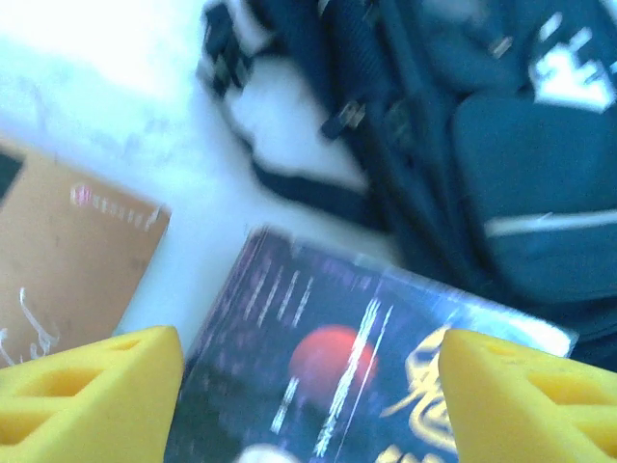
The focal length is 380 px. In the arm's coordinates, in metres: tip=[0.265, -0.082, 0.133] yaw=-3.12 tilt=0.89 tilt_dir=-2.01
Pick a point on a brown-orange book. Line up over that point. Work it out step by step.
Brown-orange book: pixel (67, 251)
Where the gripper would land: (209, 335)
Offset right in the picture: about -0.065 m
Offset up in the picture: about 0.036 m
Picture right, in the arm's axes = (cos(yaw), sin(yaw)) = (cos(-3.12), sin(-3.12)) = (-1.000, -0.022)
Picture up, in the arm's axes = (-sin(yaw), cos(yaw)) = (0.022, -1.000)
Move = offset right * picture right + offset up * picture up = -0.065 * (-1.000, -0.022) + 0.036 * (0.022, -1.000) = (0.066, -0.035) m
New position = tip + move = (0.265, -0.082) + (0.066, -0.035) = (0.331, -0.117) m
Length of the move = sqrt(0.066^2 + (-0.035)^2) = 0.075 m
Lined up already (within 0.02 m)? 0.075 >= 0.02, so no
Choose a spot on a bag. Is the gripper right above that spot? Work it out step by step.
Bag: pixel (521, 193)
Where the gripper would land: (209, 335)
Offset right in the picture: about 0.203 m
Offset up in the picture: about 0.098 m
Picture right, in the arm's axes = (cos(yaw), sin(yaw)) = (cos(-3.12), sin(-3.12)) = (-1.000, -0.022)
Picture up, in the arm's axes = (-sin(yaw), cos(yaw)) = (0.022, -1.000)
Move = offset right * picture right + offset up * picture up = 0.203 * (-1.000, -0.022) + 0.098 * (0.022, -1.000) = (-0.201, -0.102) m
New position = tip + move = (0.265, -0.082) + (-0.201, -0.102) = (0.064, -0.184) m
Length of the move = sqrt((-0.201)^2 + (-0.102)^2) = 0.225 m
Lined up (within 0.02 m)? 0.225 >= 0.02, so no
